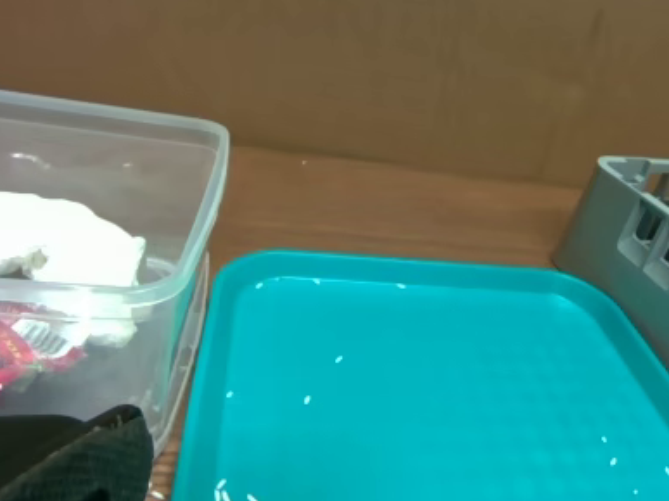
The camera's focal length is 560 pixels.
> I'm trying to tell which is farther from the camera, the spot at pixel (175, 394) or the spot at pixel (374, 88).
The spot at pixel (374, 88)
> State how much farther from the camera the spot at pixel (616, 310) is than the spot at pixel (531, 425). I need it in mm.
Approx. 88 mm
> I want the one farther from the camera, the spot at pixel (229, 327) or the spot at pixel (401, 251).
The spot at pixel (401, 251)
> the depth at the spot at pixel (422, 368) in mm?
Approx. 350 mm
